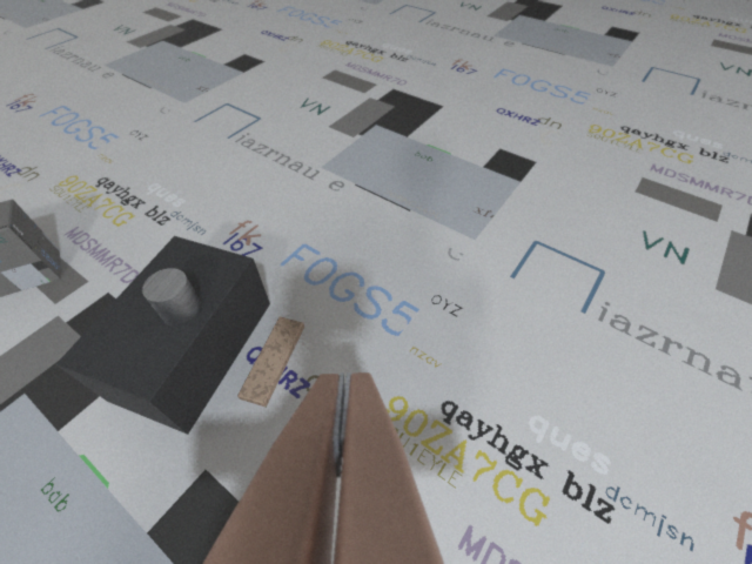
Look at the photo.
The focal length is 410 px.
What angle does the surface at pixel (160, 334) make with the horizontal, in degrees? 0 deg.
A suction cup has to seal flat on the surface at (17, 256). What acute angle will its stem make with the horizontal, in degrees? 0 deg.
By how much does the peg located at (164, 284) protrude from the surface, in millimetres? 22 mm.
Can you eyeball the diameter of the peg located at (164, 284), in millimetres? 20 mm.
